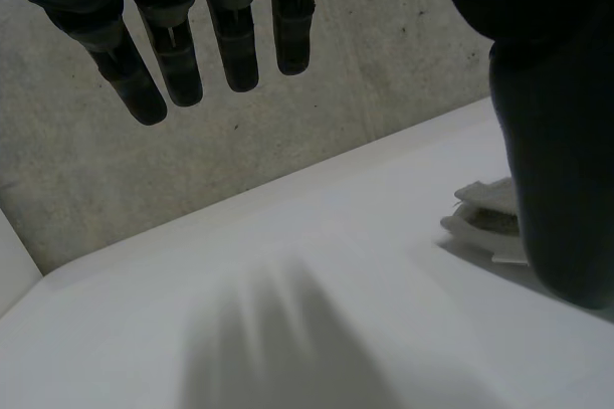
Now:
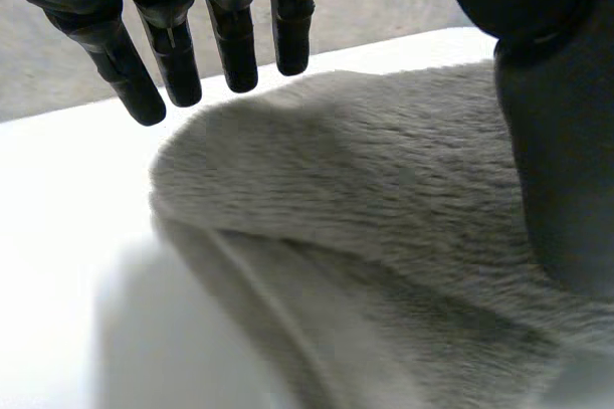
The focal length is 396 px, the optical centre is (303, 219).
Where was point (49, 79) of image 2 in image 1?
[292, 146]
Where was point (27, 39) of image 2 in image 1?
[278, 116]
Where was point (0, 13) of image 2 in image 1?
[261, 100]
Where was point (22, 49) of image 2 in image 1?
[274, 125]
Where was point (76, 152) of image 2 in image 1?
[354, 193]
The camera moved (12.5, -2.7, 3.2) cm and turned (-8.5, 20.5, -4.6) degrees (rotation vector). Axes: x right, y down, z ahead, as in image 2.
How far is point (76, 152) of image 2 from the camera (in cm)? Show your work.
In image 1: (354, 193)
Lens distortion: small
Without the rotation = (354, 193) rotated by (8.5, -20.5, 4.6) degrees = (214, 130)
Parallax in x = 214 - 76 = 138 px
Pixels from centre = 214 - 303 = -89 px
Depth = (focal length · move right - pixels from centre · move ahead) / parallax = (396 · 12.5 - (-89) · 3.2) / 138 = (4950 - (-284.8)) / 138 = 5234.8 / 138 = 37.9 cm
